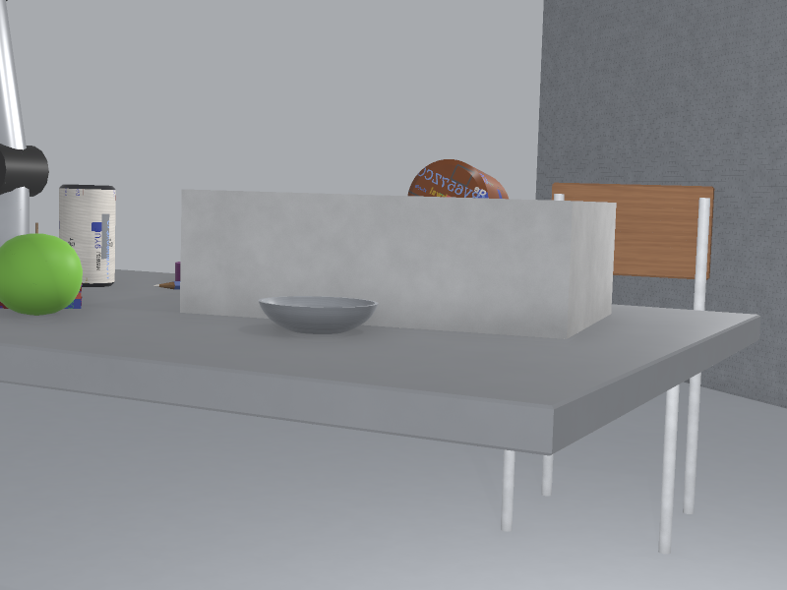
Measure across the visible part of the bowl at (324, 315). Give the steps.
True span ≈ 8.8 cm
Edges: (267, 315), (371, 315)
Apparent span = 371 - 267 = 104 px
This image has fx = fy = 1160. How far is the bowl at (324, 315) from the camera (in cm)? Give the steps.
Depth = focal length × true span / apparent span = 1160 × 8.8 / 104 = 98.2 cm
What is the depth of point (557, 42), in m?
6.287
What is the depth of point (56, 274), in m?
1.039
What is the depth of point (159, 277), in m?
1.574
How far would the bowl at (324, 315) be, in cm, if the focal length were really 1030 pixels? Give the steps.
Depth = focal length × true span / apparent span = 1030 × 8.8 / 104 = 87.2 cm
